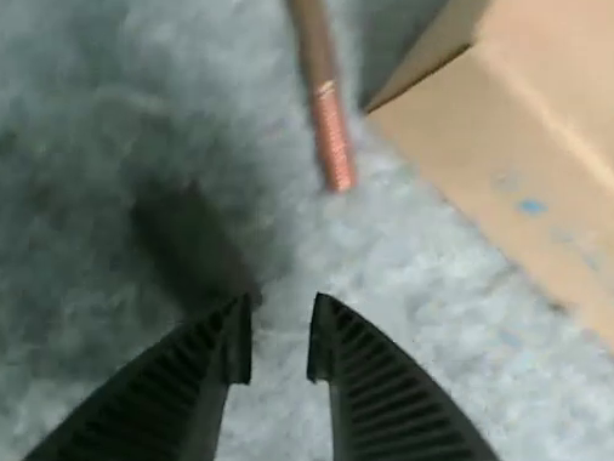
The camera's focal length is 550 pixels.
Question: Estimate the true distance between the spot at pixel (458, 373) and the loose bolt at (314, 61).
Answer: 9.7 centimeters

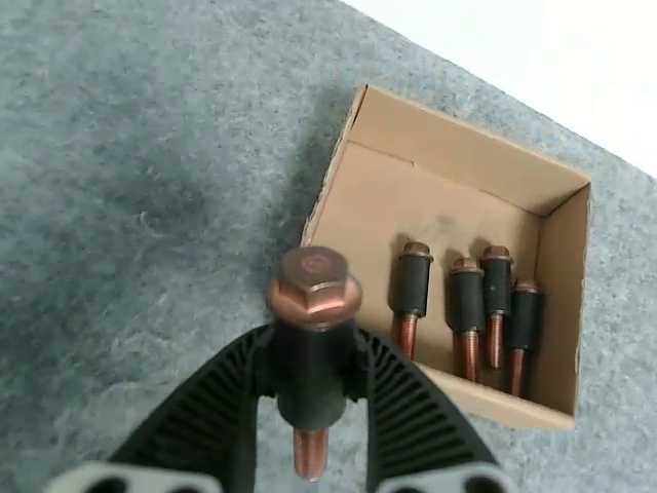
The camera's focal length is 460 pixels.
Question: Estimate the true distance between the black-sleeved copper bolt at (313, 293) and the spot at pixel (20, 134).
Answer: 26.5 centimeters

